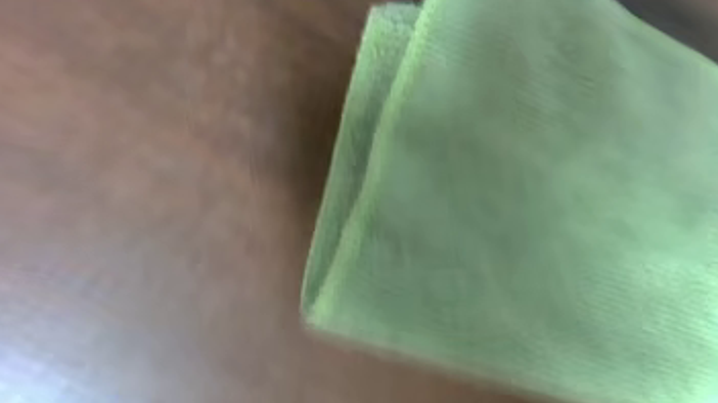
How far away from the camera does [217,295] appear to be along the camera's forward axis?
0.662ft

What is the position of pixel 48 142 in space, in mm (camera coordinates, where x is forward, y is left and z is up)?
(195, 84, 16)

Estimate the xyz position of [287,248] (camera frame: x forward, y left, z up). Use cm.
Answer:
(20.6, 2.1, -1.4)

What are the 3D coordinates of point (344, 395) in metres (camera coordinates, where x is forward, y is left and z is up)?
(0.208, 0.004, -0.061)

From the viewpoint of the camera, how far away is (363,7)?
0.213 m

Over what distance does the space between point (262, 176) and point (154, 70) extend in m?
0.042

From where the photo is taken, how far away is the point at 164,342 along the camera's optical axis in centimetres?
19.9

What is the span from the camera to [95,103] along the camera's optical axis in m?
0.197

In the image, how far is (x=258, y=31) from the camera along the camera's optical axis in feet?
0.678

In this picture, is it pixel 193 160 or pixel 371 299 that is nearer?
pixel 371 299

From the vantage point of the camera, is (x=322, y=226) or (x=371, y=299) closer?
(x=371, y=299)

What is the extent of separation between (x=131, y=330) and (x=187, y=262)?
0.95 inches

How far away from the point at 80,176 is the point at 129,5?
1.98 inches

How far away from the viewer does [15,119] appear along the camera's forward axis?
0.636 ft

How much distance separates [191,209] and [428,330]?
78mm

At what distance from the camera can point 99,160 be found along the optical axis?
0.197 m

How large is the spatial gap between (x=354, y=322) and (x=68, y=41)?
110 millimetres

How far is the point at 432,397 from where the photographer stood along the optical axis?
21.3 centimetres

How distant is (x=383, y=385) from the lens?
21.0 centimetres
